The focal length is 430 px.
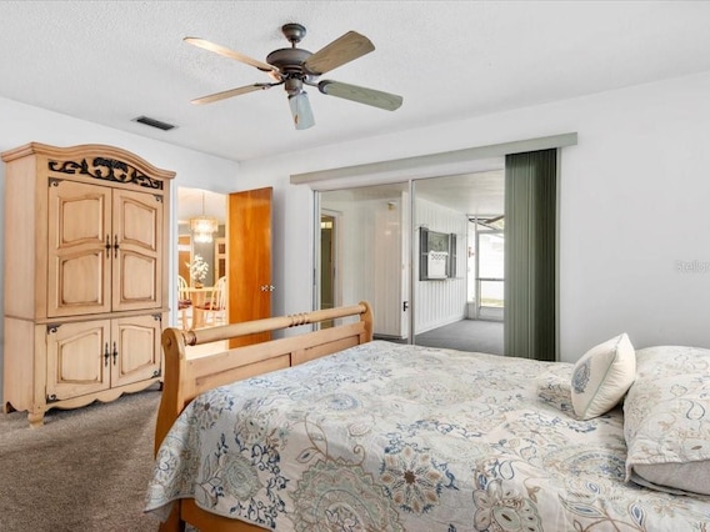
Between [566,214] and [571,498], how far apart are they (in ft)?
8.91

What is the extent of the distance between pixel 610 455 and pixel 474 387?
26.6 inches

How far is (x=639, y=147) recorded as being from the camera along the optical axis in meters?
3.05

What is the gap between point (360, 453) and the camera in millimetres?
1263

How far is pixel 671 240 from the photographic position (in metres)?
2.95

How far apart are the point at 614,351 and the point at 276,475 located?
1.25 m

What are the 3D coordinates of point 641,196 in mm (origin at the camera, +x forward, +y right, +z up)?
(3049, 1983, 481)

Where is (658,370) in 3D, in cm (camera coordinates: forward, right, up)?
(156, 107, -37)

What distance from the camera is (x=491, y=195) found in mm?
4112

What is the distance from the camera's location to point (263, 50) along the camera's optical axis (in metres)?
2.49

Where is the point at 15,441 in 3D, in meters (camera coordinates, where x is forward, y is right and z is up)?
(2.61, -2.14, -1.11)

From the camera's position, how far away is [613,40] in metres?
2.46

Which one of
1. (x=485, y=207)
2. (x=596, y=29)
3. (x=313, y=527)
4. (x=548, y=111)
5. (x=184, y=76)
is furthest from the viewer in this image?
(x=485, y=207)

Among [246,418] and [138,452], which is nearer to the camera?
[246,418]

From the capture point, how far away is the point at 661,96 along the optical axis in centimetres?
298

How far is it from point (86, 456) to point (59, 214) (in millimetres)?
1677

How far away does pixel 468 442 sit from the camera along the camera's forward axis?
1261 millimetres

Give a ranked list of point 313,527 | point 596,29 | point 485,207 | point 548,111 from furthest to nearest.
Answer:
point 485,207 > point 548,111 > point 596,29 > point 313,527

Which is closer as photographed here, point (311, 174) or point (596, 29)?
point (596, 29)

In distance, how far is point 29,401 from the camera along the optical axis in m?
2.85

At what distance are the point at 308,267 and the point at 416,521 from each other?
361 centimetres

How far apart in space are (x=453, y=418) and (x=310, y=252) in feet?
11.0

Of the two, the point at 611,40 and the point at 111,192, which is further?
the point at 111,192
